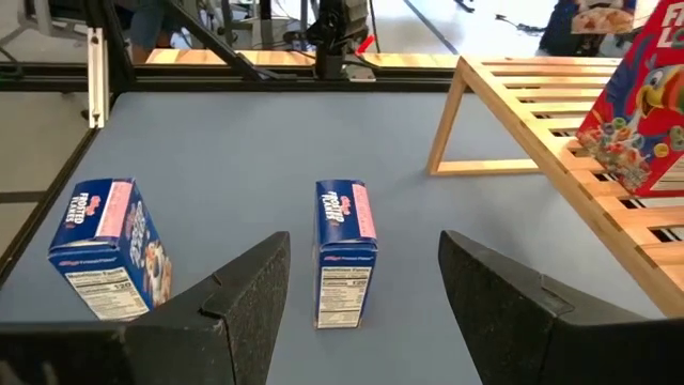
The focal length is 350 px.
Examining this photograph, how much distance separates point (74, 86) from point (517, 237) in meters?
0.716

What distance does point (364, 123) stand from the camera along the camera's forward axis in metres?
0.582

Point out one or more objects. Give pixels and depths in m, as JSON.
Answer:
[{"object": "mid-table box", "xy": [344, 251], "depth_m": 0.243}]

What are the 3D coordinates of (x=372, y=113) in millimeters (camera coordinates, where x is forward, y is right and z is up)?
(607, 59, 133)

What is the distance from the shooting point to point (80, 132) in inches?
19.91

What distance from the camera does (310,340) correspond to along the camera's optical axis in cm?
31.4

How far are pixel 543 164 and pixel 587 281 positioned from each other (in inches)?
8.04

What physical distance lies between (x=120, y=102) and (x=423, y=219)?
0.521 meters

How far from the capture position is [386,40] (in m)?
2.860

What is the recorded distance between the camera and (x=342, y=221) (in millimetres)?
254

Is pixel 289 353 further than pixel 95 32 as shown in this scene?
No

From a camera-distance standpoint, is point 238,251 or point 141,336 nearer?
point 141,336

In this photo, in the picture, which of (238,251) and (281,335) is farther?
(238,251)

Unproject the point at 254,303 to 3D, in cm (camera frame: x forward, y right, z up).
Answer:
(7.4, -1.8, -2.4)

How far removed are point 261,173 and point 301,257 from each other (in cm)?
14.7

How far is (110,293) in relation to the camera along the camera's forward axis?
25.6cm

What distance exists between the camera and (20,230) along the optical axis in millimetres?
373

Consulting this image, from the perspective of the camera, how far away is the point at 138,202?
280mm
